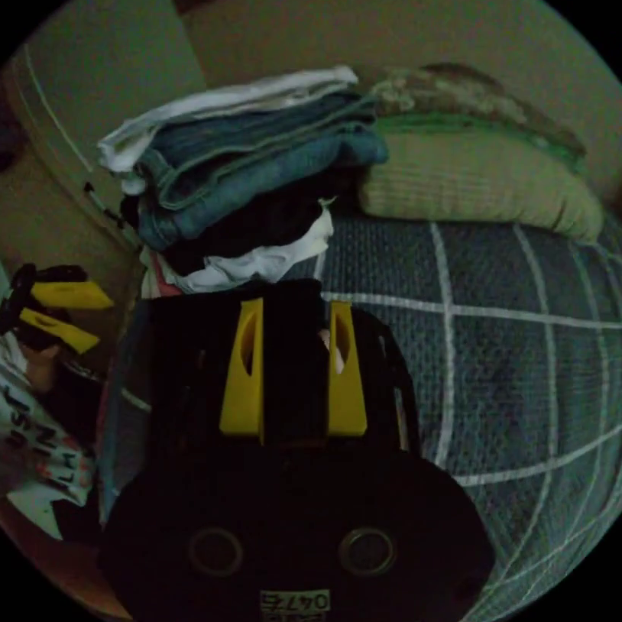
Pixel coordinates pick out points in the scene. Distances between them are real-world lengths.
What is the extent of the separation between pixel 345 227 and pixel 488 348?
26.3 centimetres

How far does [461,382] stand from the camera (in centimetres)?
19.5

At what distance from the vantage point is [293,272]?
29.5 cm

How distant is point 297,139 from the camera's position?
158mm

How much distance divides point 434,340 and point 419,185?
207 millimetres

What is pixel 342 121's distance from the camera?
16.4cm

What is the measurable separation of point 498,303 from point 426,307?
108mm

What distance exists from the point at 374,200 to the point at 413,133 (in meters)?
0.129

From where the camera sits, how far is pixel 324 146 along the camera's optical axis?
0.565 feet

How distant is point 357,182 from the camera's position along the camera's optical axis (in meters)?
0.262

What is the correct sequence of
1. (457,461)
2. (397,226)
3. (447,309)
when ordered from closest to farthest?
(457,461) < (447,309) < (397,226)

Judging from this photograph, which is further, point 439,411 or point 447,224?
point 447,224

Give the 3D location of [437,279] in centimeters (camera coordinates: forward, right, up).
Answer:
(25.5, 16.8, 4.1)

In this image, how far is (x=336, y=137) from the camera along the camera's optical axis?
17.2 cm

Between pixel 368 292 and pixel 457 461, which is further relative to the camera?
pixel 368 292

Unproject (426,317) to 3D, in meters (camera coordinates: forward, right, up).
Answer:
(0.237, 0.139, -0.008)

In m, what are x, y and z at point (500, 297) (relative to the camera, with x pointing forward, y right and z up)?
(0.221, 0.254, 0.016)

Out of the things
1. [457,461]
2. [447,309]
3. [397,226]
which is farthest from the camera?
[397,226]

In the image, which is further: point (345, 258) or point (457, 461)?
point (345, 258)

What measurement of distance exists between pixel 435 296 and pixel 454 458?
0.189m

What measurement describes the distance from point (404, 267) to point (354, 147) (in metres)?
0.164

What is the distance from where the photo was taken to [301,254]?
29.0 cm

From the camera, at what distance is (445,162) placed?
227mm
